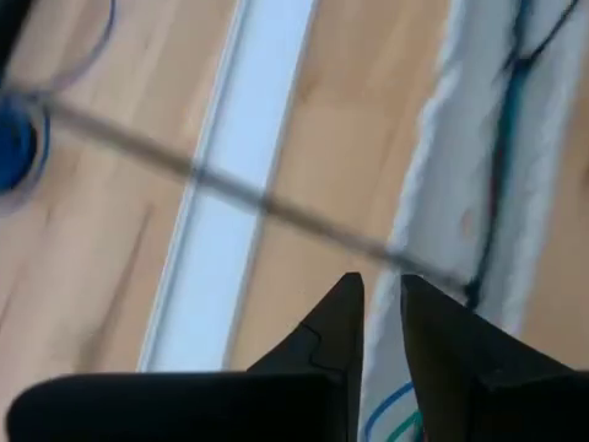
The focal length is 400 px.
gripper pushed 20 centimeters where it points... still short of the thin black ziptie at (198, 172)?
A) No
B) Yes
A
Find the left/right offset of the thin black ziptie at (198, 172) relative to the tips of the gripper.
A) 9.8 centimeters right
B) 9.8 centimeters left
B
